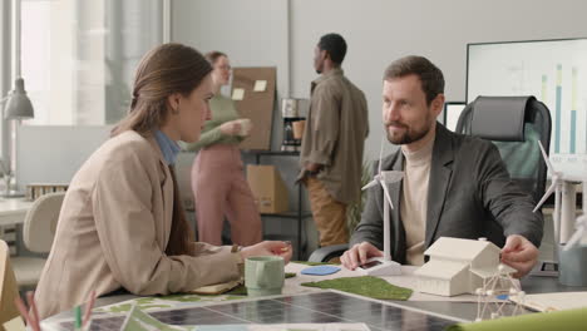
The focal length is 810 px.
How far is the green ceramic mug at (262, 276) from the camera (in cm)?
182.1
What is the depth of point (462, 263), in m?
1.876
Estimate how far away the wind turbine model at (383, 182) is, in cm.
215.1
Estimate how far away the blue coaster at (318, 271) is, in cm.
213.9
